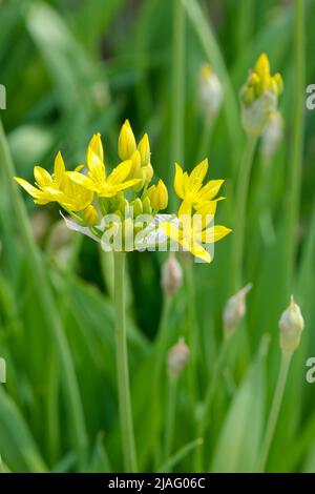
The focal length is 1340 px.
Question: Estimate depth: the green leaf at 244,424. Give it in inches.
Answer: 18.4 inches

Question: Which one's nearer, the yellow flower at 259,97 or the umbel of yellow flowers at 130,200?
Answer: The umbel of yellow flowers

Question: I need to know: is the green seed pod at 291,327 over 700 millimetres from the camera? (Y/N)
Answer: N

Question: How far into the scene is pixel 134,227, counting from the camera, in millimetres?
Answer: 351 millimetres

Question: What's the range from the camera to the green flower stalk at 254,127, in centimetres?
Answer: 44.2 centimetres

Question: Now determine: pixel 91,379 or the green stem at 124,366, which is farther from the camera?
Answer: Pixel 91,379

